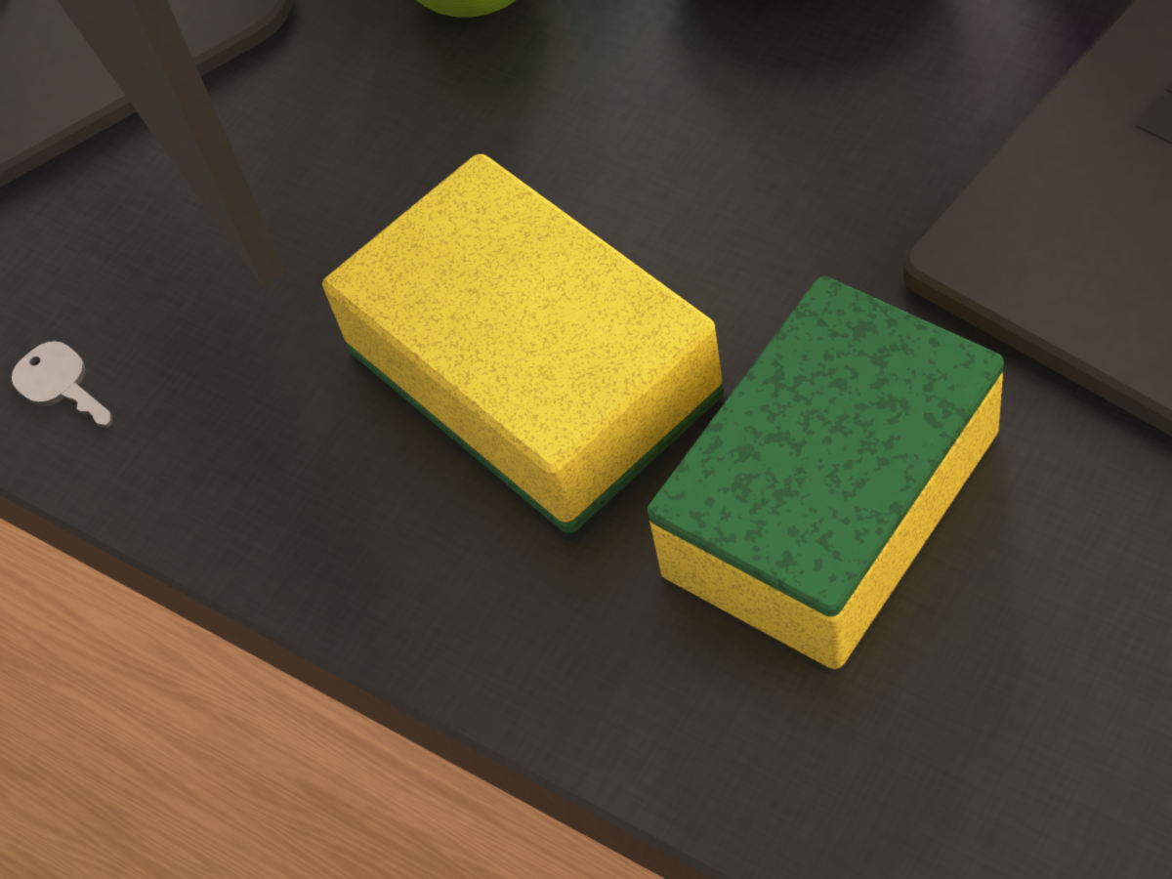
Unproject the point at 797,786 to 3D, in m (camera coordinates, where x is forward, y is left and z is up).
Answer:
(0.559, -0.060, -0.099)

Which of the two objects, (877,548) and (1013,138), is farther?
(1013,138)

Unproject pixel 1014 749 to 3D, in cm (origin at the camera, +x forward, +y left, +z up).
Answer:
(55.6, -12.2, -8.8)

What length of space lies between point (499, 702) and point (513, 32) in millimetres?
274

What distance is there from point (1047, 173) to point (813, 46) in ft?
0.353

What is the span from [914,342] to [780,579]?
0.089 meters

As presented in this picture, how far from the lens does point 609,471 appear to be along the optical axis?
1.987 feet

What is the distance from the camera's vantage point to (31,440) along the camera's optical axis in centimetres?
66.1

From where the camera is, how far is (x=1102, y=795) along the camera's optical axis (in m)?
0.545

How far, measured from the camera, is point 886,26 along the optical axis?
0.709 meters

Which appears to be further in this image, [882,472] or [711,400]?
[711,400]

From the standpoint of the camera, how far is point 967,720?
0.562 metres

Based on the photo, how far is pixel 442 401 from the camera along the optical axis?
2.020 ft

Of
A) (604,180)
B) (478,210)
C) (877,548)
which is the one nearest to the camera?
(877,548)

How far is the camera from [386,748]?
4.574 ft

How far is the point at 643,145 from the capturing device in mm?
695

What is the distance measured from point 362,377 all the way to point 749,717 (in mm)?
181

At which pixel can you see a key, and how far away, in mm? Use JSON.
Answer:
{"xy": [57, 380], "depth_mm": 670}
